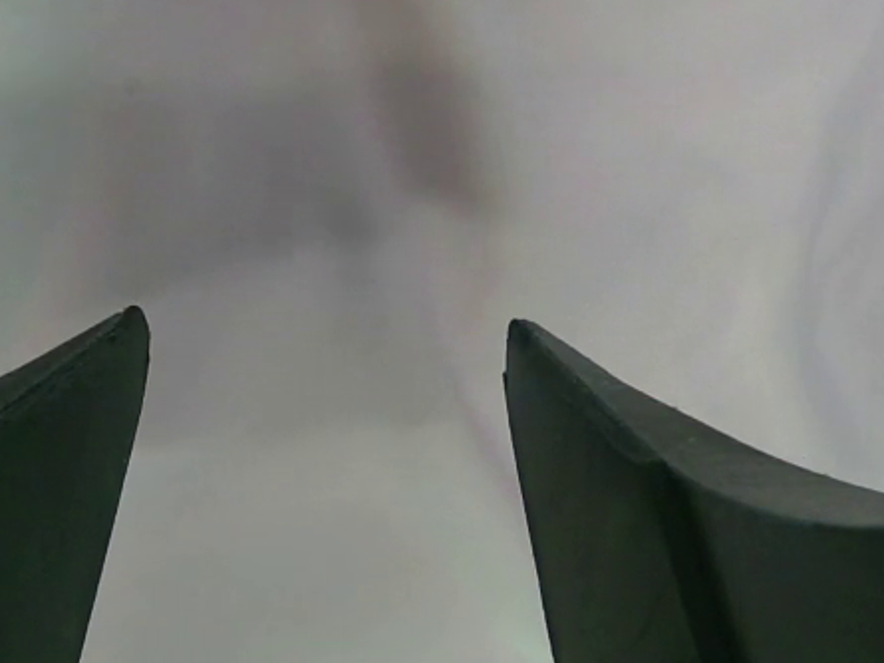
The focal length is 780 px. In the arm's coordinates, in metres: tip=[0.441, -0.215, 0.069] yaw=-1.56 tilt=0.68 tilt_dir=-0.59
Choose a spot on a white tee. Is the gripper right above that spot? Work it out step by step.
White tee: at (350, 66)
Going straight down, the gripper lands at: (247, 250)
Offset right in the image ≈ 0.026 m
Offset up in the image ≈ 0.045 m
Image right, in the arm's axes = (cos(yaw), sin(yaw)) = (cos(-1.56), sin(-1.56)) = (0.011, -1.000)
Image up, in the arm's axes = (-sin(yaw), cos(yaw)) = (1.000, 0.011)
Move = offset right * image right + offset up * image up = 0.026 * (0.011, -1.000) + 0.045 * (1.000, 0.011) = (0.045, -0.026) m
Target = tip + move = (0.441, -0.215) + (0.045, -0.026) = (0.486, -0.241) m
Distance to move = sqrt(0.045^2 + (-0.026)^2) = 0.052 m
Lined up (within 0.02 m)? 0.052 >= 0.02, so no
